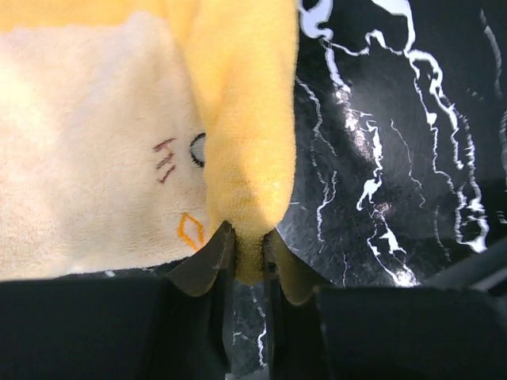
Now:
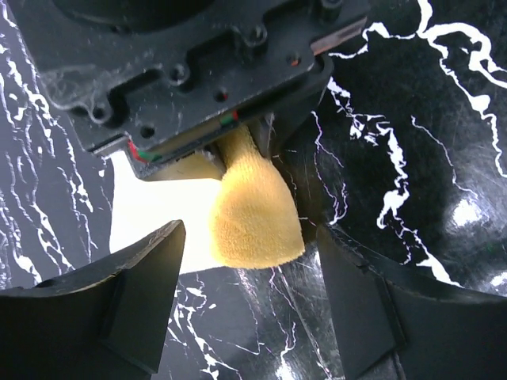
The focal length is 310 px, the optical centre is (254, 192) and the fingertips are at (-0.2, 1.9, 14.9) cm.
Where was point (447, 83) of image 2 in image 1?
[416, 99]
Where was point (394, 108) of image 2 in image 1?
[381, 110]
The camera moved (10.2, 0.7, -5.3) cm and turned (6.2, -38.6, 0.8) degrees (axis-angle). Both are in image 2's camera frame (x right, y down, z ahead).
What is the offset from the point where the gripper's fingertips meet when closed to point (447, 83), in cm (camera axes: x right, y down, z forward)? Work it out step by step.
In image 1: (416, 99)
Lens distortion: small
Corrected for the turn = (416, 99) rotated by (-6.2, 38.6, -0.8) degrees = (921, 46)
Disparity in x = 921 - 447 = 474 px
Pixels from centre = 921 - 254 = 667 px
Depth = (focal length * move right - pixels from centre * move ahead) / disparity = (310 * 10.2 - 667 * (-5.3)) / 474 = (3162 - (-3535.1)) / 474 = 6697.1 / 474 = 14.1 cm
Right of the camera ~ 8.9 cm
Down from the camera ~ -5.1 cm
From the fingertips = (right, down, depth) - fingertips = (8.9, -5.1, 14.1) - (-0.2, 1.9, 14.9) = (9.1, -7.0, -0.8) cm
Between the fingers? no
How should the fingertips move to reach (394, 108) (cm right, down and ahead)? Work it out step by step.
In image 1: (381, 110)
Lens distortion: small
Corrected for the turn = (381, 110) rotated by (-6.2, 38.6, -0.8) degrees = (790, 86)
Disparity in x = 790 - 394 = 396 px
Pixels from centre = 790 - 254 = 536 px
Depth = (focal length * move right - pixels from centre * move ahead) / disparity = (310 * 10.2 - 536 * (-5.3)) / 396 = (3162 - (-2840.8)) / 396 = 6002.8 / 396 = 15.2 cm
Right of the camera = (x - centre x) * depth / focal length = (394 - 254) * 15.2 / 310 = 6.9 cm
Down from the camera = (y - centre y) * depth / focal length = (108 - 192) * 15.2 / 310 = -4.1 cm
From the fingertips = (right, down, depth) - fingertips = (6.9, -4.1, 15.2) - (-0.2, 1.9, 14.9) = (7.1, -6.0, 0.3) cm
Between the fingers? no
